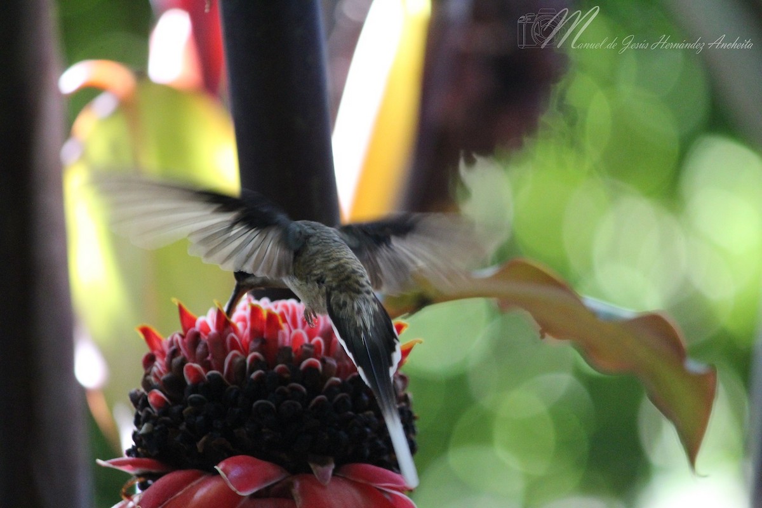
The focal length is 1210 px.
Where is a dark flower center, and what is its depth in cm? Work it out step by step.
Location: (267, 416)
Edges: (136, 416), (413, 416)
Size in pixels = 413 − 136 = 277 px
Physical size ≈ 10.5 cm
Distance = focal length × physical size / size in pixels = 1210 × 10.5 / 277 = 45.9 cm
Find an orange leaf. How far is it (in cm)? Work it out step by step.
Location: (610, 342)
Edges: (471, 278), (711, 404)
Size in pixels = √((711 − 471)² + (404 − 278)²) = 271 px
Physical size ≈ 11.5 cm
Distance = focal length × physical size / size in pixels = 1210 × 11.5 / 271 = 51.3 cm
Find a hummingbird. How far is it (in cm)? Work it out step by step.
Location: (305, 265)
Edges: (92, 180), (449, 286)
Size in pixels = √((449 − 92)² + (286 − 180)²) = 372 px
Physical size ≈ 14.8 cm
Distance = focal length × physical size / size in pixels = 1210 × 14.8 / 372 = 48.1 cm
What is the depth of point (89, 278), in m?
0.567
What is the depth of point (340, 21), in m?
0.723
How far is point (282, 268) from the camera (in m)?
0.491
